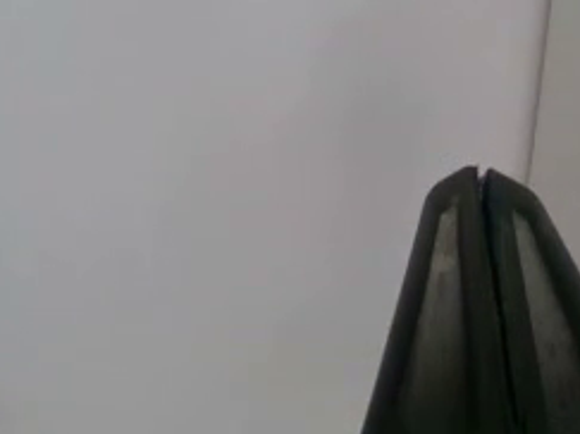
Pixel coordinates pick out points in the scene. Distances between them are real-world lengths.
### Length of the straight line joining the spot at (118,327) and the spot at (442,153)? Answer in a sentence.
Taking depth into account, the spot at (118,327) and the spot at (442,153) are 327 millimeters apart.

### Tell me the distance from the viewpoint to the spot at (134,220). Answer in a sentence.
The camera is separated from the spot at (134,220) by 637 millimeters.

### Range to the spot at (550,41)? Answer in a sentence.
The range from the camera to the spot at (550,41) is 517 millimeters.

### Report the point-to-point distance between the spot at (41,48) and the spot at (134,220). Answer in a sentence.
From the spot at (41,48) to the spot at (134,220) it is 153 millimeters.

